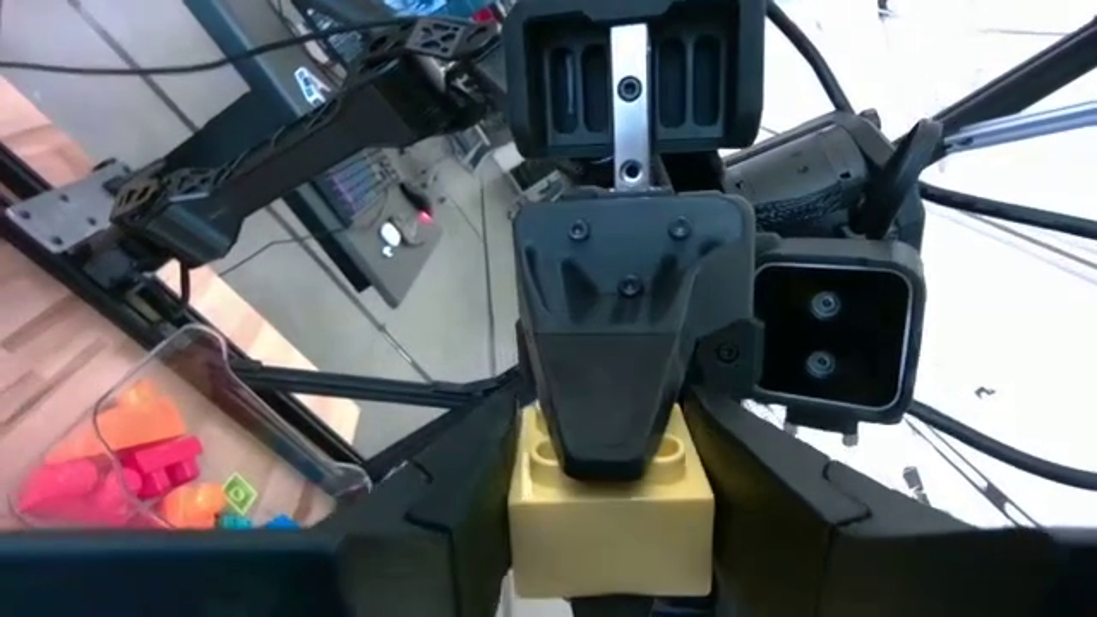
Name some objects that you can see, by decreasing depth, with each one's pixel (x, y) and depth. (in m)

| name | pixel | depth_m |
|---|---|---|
| black computer keyboard | [353, 185] | 1.045 |
| clear plastic container | [180, 441] | 0.498 |
| orange toy block | [194, 506] | 0.467 |
| pink toy block | [146, 460] | 0.457 |
| orange toy block | [119, 427] | 0.450 |
| orange toy block | [71, 480] | 0.402 |

